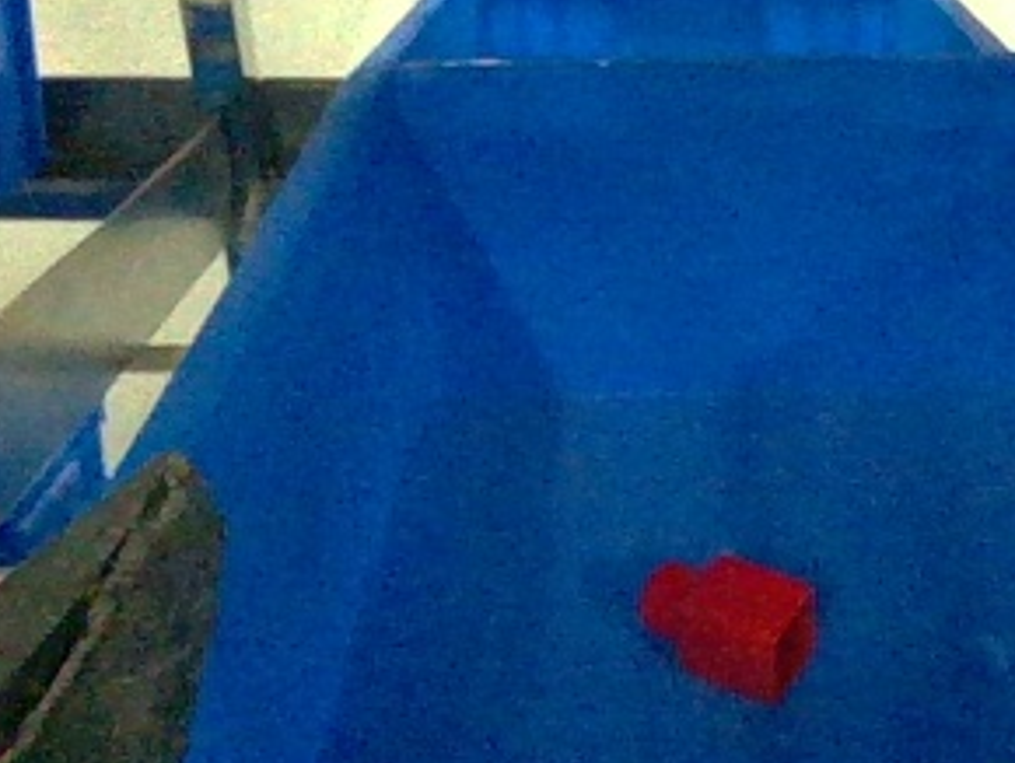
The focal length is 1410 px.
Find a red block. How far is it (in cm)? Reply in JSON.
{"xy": [733, 621], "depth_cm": 49.9}
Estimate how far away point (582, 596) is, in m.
0.537
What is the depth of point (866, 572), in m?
0.552
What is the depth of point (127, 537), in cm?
8.8
